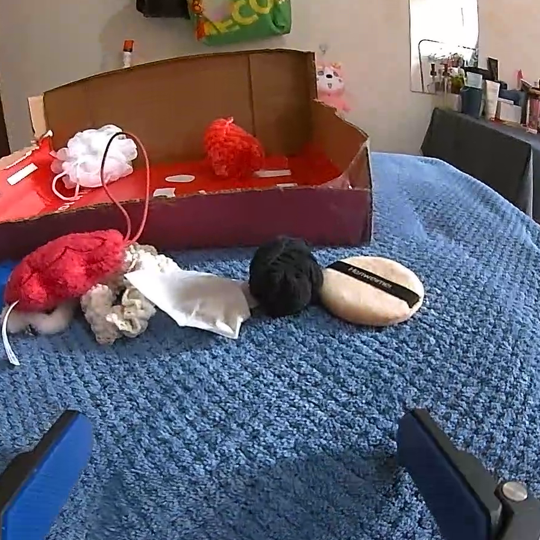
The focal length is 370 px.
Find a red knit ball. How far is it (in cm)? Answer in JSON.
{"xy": [234, 148], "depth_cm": 34.1}
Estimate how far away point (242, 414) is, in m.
0.130
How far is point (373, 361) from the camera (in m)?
0.145
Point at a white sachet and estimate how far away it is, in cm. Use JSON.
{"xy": [198, 302], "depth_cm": 17.1}
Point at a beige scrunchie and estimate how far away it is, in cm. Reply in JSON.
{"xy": [120, 311], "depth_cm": 16.7}
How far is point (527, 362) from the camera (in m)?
0.129
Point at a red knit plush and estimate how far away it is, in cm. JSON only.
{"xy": [69, 266], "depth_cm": 16.3}
